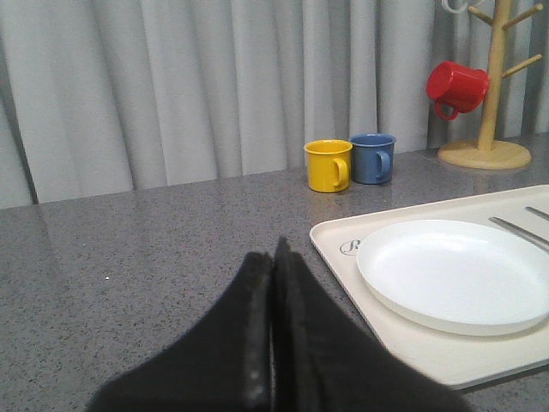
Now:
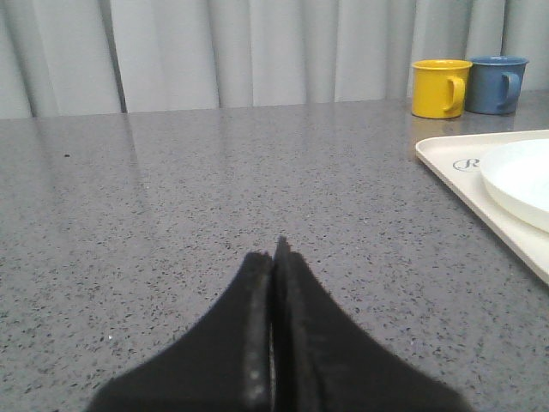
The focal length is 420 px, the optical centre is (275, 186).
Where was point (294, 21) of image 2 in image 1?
[199, 110]
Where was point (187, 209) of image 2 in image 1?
[112, 326]
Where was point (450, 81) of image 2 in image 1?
[335, 163]
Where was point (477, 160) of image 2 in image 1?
[358, 242]
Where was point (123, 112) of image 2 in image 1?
[35, 201]
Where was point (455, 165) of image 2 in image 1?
[342, 248]
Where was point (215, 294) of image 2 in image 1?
out of view
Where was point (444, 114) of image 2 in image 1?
[335, 188]
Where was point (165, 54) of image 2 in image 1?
[75, 146]
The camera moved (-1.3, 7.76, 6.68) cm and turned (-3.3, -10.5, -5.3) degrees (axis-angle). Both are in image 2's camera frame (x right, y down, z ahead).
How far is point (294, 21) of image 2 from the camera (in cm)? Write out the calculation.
Match in image 1: (199, 110)
Lens distortion: small
Without the rotation = (199, 110) rotated by (3.3, 10.5, 5.3) degrees = (285, 83)
Disparity in y = 83 − 21 = 62 px
Pixels from centre = 83 − 186 = -103 px
Depth = (focal length × move down − pixels from centre × move ahead) ÷ disparity = (420 × 7.76 − (-103) × 6.68) ÷ 62 = (3259.2 − (-688.04)) ÷ 62 = 3947.24 ÷ 62 = 63.7 cm
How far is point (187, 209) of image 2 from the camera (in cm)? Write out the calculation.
Match in image 1: (112, 326)
Lens distortion: small
Without the rotation = (112, 326) rotated by (3.3, 10.5, 5.3) degrees = (187, 282)
Disparity in y = 282 − 209 = 73 px
Pixels from centre = 282 − 186 = 96 px
Depth = (focal length × move down − pixels from centre × move ahead) ÷ disparity = (420 × 7.76 − 96 × 6.68) ÷ 73 = (3259.2 − 641.28) ÷ 73 = 2617.92 ÷ 73 = 35.9 cm
